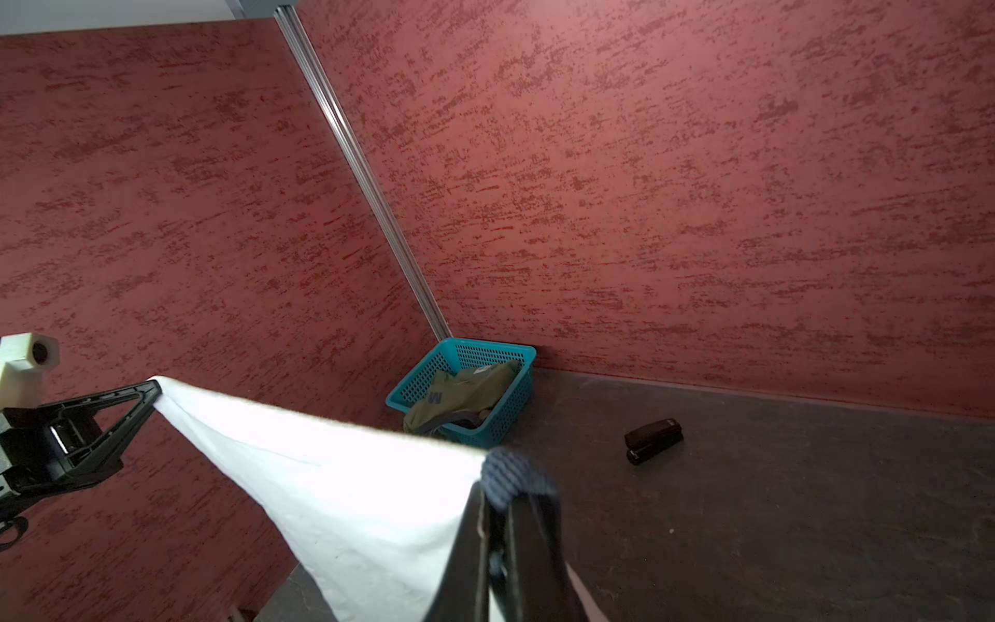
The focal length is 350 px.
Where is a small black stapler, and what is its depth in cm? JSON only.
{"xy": [654, 433], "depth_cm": 61.9}
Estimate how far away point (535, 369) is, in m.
0.953
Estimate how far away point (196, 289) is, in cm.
64.7
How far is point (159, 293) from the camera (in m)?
0.608
